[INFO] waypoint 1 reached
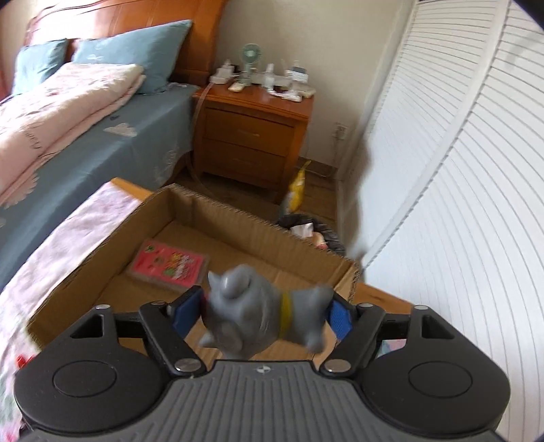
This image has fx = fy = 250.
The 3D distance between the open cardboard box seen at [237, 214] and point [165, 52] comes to 99.3 centimetres.
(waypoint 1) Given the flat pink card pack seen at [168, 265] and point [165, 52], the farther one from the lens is point [165, 52].
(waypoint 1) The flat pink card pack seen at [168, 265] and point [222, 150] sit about 89.7 centimetres from each other.
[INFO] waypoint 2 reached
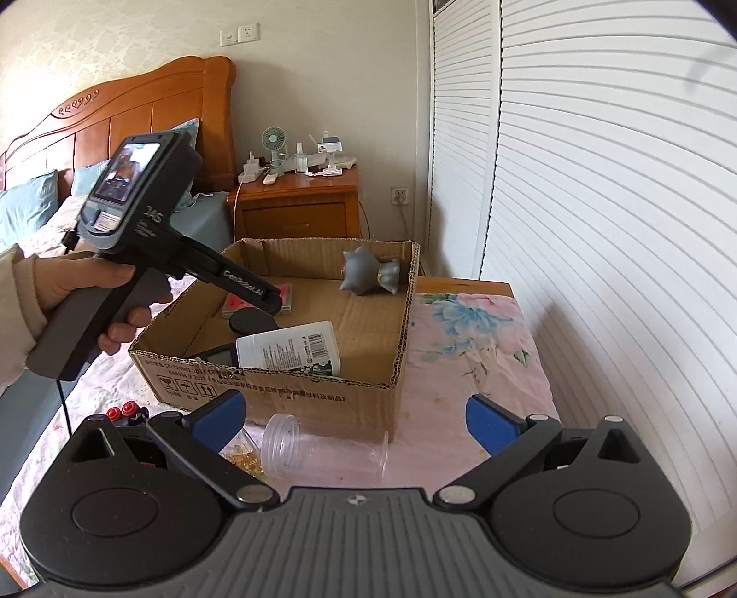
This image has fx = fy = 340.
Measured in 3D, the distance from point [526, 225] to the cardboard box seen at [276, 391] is 53.3 centimetres.
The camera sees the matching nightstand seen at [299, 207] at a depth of 115.3 centimetres.
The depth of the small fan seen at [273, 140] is 119.9 centimetres.
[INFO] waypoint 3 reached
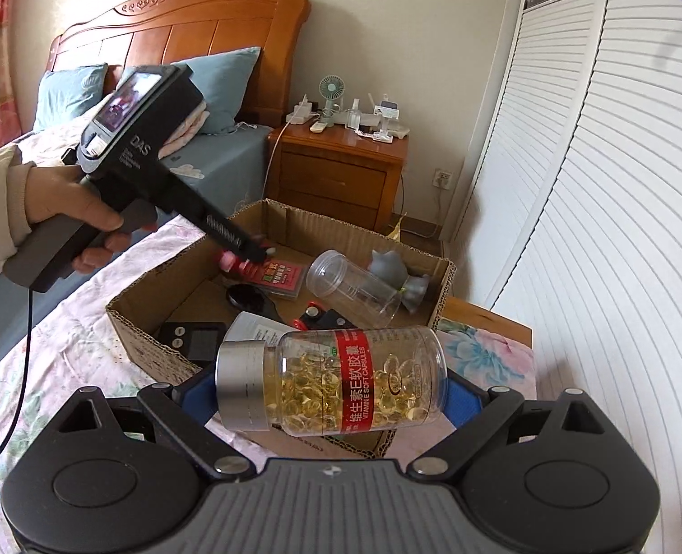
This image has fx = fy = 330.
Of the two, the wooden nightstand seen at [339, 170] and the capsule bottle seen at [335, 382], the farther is the wooden nightstand.
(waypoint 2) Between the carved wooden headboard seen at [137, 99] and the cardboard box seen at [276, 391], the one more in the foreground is the cardboard box.
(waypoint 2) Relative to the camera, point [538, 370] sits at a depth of 32.9 centimetres.
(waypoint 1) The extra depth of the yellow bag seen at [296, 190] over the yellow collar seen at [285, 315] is 78.9 centimetres.
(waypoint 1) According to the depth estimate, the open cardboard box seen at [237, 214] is 28.5 centimetres from the camera.
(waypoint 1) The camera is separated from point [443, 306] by 36.0 centimetres.
